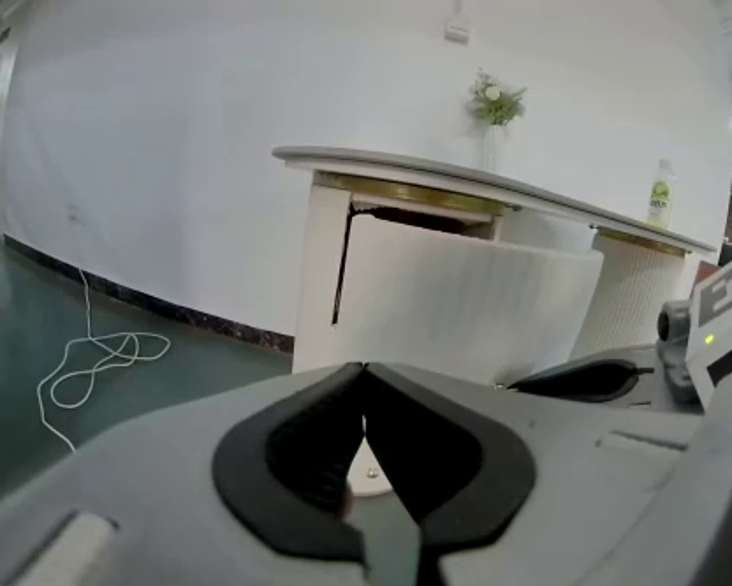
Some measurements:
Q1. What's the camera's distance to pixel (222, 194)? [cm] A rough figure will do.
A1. 88

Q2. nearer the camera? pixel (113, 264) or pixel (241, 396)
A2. pixel (241, 396)

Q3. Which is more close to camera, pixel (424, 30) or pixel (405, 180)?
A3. pixel (405, 180)

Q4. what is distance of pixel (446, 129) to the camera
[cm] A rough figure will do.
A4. 76

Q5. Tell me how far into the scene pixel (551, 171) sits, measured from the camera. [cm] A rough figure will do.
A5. 79

